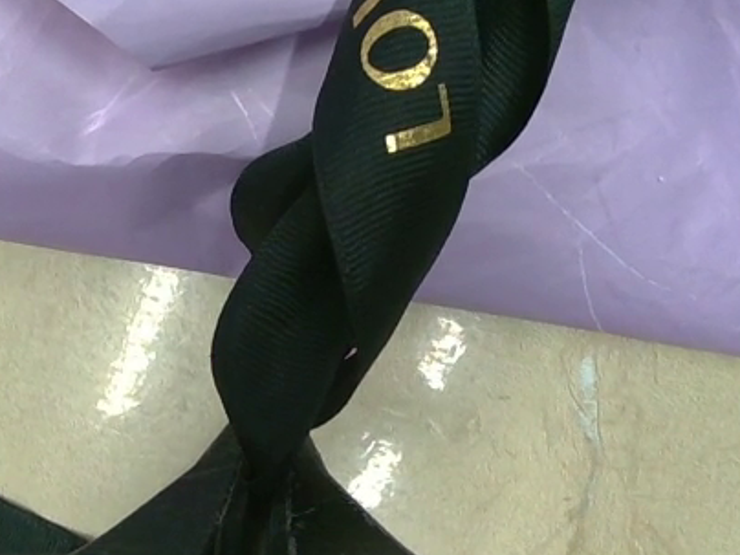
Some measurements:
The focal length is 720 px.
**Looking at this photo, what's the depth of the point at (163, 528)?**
8.1 cm

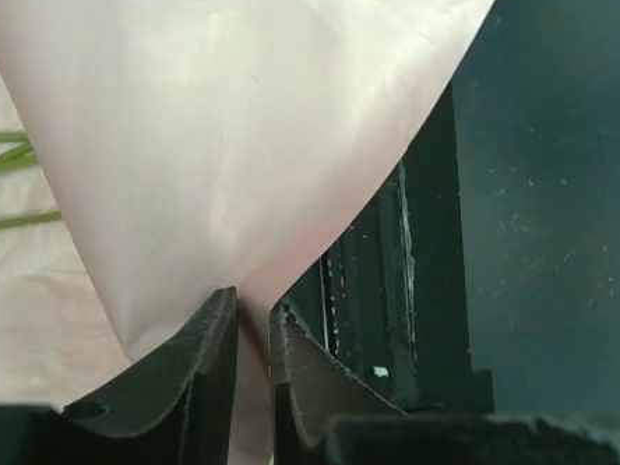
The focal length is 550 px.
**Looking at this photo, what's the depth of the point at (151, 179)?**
16.3 cm

